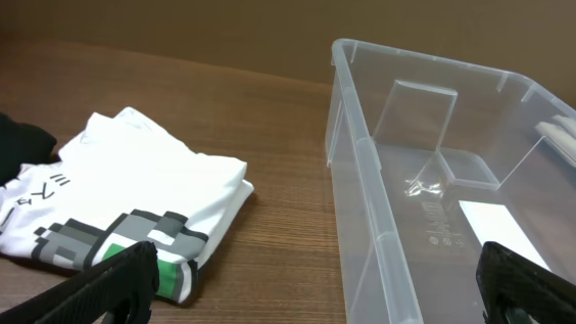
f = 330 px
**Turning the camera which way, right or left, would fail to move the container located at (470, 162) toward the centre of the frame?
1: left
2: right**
1

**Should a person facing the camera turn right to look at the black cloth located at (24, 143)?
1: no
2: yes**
2

